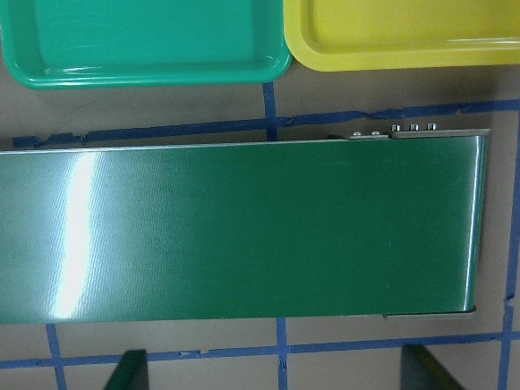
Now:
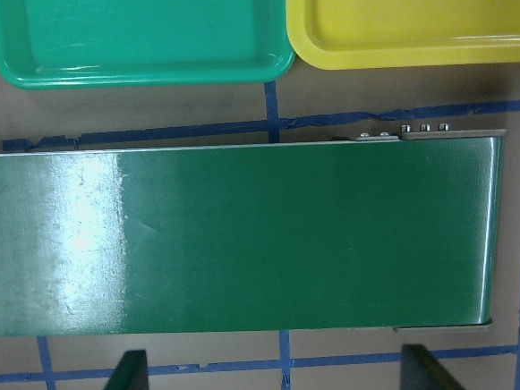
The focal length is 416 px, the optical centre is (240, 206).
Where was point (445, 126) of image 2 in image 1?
[432, 126]
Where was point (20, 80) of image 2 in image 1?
[29, 80]
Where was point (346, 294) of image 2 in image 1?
[339, 284]
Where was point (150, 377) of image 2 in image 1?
[153, 363]
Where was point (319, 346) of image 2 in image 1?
[315, 333]
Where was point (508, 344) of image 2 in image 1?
[493, 332]
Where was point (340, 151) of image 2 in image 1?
[334, 149]
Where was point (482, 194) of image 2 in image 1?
[467, 190]
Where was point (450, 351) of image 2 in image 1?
[437, 338]
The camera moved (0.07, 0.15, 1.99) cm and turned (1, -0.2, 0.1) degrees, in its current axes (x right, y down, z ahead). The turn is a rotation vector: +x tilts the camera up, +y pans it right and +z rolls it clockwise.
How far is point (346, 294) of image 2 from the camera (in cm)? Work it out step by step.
In image 1: (339, 284)
Lens distortion: small
Corrected for the turn = (339, 284) rotated by (-1, 0.2, -0.1) degrees = (341, 291)
Parallax in x = 341 - 346 = -5 px, too small to triangulate
Depth by eye: about 33.3 cm
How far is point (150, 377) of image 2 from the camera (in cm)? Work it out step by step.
In image 1: (153, 363)
Lens distortion: small
Corrected for the turn = (153, 363) rotated by (-1, 0.2, -0.1) degrees = (154, 371)
Parallax in y = 371 - 377 = -6 px, too small to triangulate
Depth by eye: about 43.1 cm
